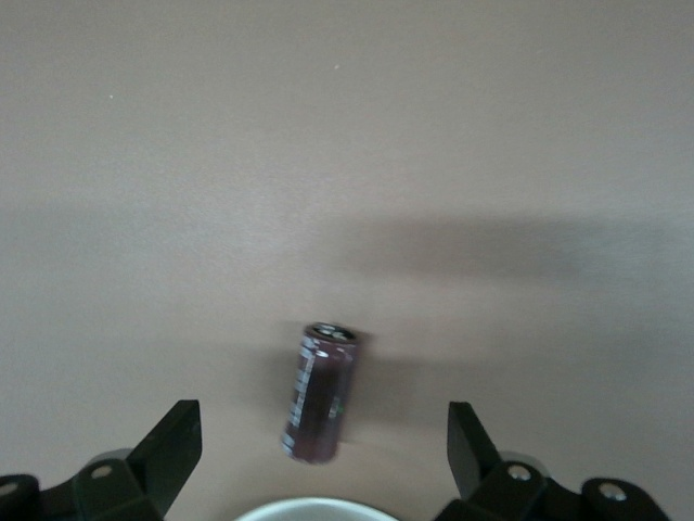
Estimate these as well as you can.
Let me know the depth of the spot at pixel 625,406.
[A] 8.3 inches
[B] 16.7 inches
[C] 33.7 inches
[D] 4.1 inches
A
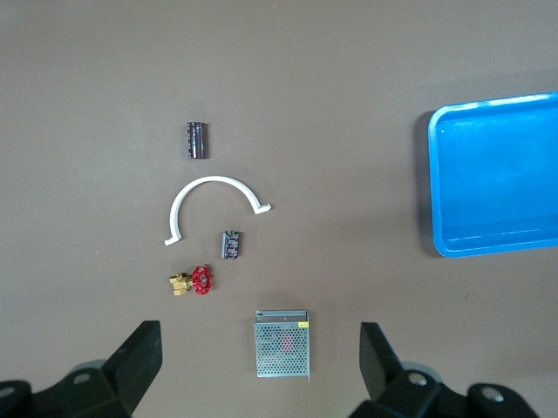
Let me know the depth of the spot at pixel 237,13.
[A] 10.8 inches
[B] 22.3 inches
B
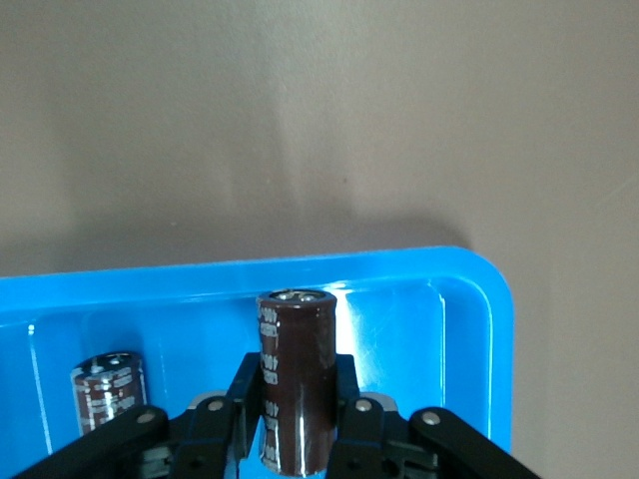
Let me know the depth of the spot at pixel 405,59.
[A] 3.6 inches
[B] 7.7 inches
B
